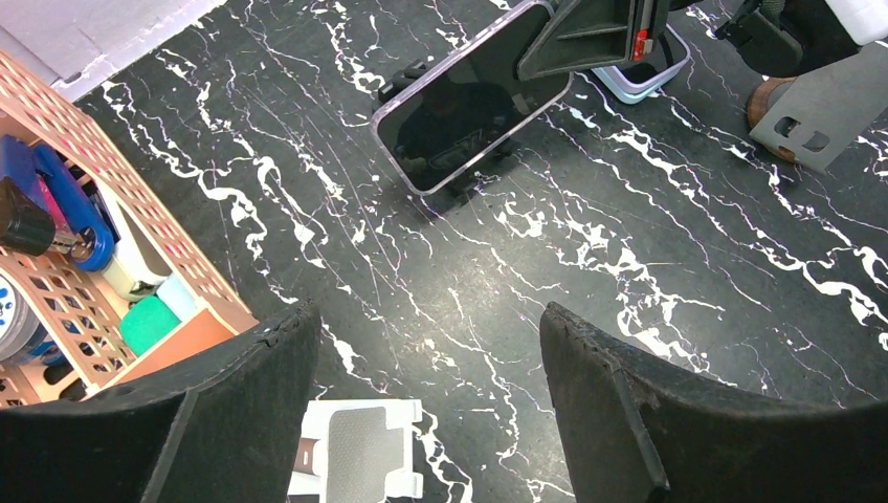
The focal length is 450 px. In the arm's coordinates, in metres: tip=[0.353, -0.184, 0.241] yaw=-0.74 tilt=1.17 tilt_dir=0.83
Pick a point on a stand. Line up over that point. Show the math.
Stand: pixel (830, 110)
Where the gripper would land: (427, 359)
Gap right in the picture ≈ 0.338 m
Gap up in the picture ≈ 0.203 m
Picture right, in the arm's axes = (cos(yaw), sin(yaw)) = (cos(-0.74), sin(-0.74)) = (0.738, -0.674)
Picture up, in the arm's axes = (-sin(yaw), cos(yaw)) = (0.674, 0.738)
Move = gap right * picture right + gap up * picture up = 0.338 * (0.738, -0.674) + 0.203 * (0.674, 0.738) = (0.386, -0.078) m
New position = tip + move = (0.353, -0.184) + (0.386, -0.078) = (0.739, -0.262) m
Length of the move = sqrt(0.386^2 + (-0.078)^2) = 0.394 m
Lined up to begin with (within 0.02 m)? 0.394 >= 0.02, so no
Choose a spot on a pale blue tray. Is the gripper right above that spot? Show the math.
Pale blue tray: pixel (640, 79)
Where the gripper would land: (427, 359)
Gap right in the picture ≈ 0.191 m
Gap up in the picture ≈ 0.249 m
Picture right, in the arm's axes = (cos(yaw), sin(yaw)) = (cos(-0.74), sin(-0.74)) = (0.738, -0.674)
Picture up, in the arm's axes = (-sin(yaw), cos(yaw)) = (0.674, 0.738)
Move = gap right * picture right + gap up * picture up = 0.191 * (0.738, -0.674) + 0.249 * (0.674, 0.738) = (0.309, 0.055) m
New position = tip + move = (0.353, -0.184) + (0.309, 0.055) = (0.662, -0.129) m
Length of the move = sqrt(0.309^2 + 0.055^2) = 0.314 m
Lined up (within 0.02 m)? 0.314 >= 0.02, so no
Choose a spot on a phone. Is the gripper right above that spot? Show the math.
Phone: pixel (472, 109)
Where the gripper would land: (427, 359)
Gap right in the picture ≈ 0.030 m
Gap up in the picture ≈ 0.169 m
Picture right, in the arm's axes = (cos(yaw), sin(yaw)) = (cos(-0.74), sin(-0.74)) = (0.738, -0.674)
Picture up, in the arm's axes = (-sin(yaw), cos(yaw)) = (0.674, 0.738)
Move = gap right * picture right + gap up * picture up = 0.030 * (0.738, -0.674) + 0.169 * (0.674, 0.738) = (0.136, 0.105) m
New position = tip + move = (0.353, -0.184) + (0.136, 0.105) = (0.489, -0.079) m
Length of the move = sqrt(0.136^2 + 0.105^2) = 0.172 m
Lined up (within 0.02 m)? 0.172 >= 0.02, so no
